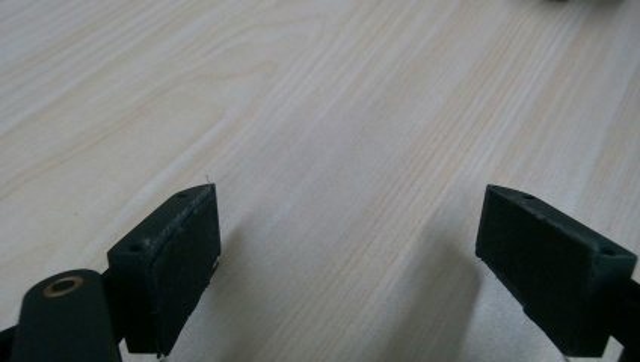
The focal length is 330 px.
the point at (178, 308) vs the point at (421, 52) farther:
the point at (421, 52)
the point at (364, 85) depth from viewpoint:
0.136 metres
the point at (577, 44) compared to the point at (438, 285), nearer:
the point at (438, 285)
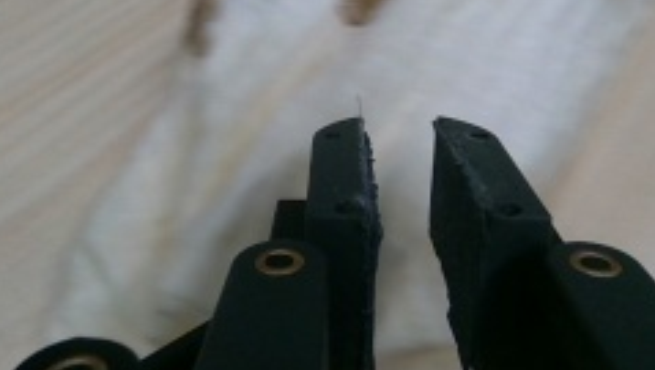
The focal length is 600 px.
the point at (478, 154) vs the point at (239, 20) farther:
the point at (239, 20)
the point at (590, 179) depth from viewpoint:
0.152 metres
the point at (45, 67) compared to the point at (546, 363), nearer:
the point at (546, 363)
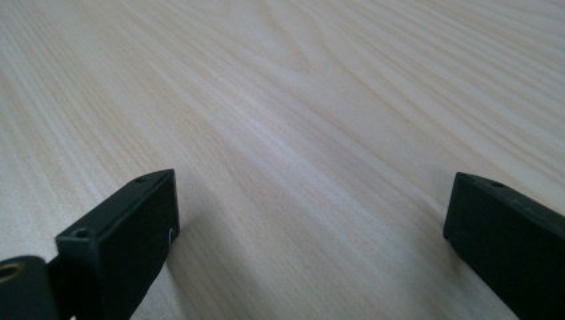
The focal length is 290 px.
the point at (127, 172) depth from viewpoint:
0.109 metres
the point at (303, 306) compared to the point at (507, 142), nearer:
the point at (303, 306)
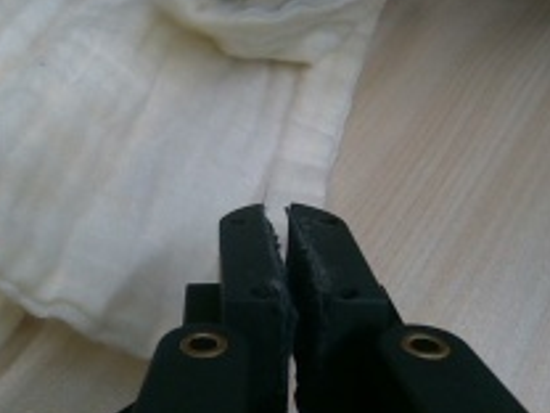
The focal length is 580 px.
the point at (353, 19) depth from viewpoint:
0.175 metres
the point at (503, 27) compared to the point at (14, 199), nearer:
the point at (14, 199)
